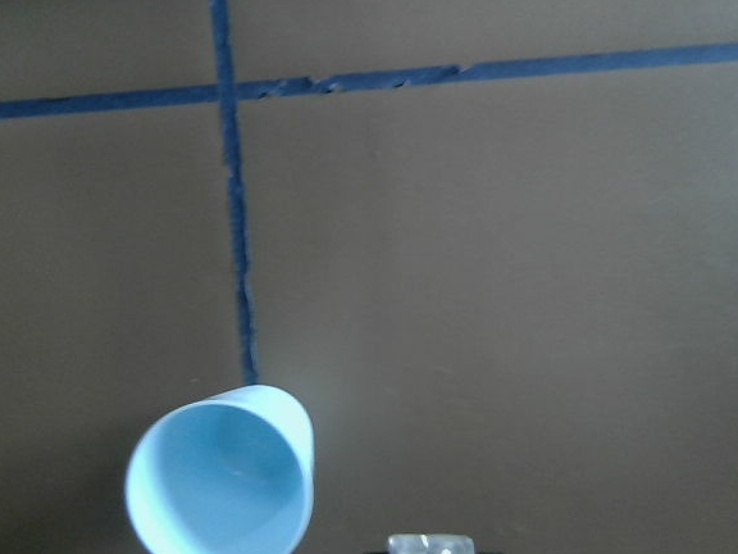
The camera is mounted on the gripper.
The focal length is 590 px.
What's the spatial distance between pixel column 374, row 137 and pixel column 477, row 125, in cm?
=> 5.7 cm.
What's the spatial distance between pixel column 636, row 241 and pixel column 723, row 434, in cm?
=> 11.6 cm.
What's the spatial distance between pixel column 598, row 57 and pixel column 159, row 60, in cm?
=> 24.2 cm.
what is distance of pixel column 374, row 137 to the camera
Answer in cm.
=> 32.6 cm.
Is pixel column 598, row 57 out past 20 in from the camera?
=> No.
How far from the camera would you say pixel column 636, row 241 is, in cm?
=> 32.0 cm.
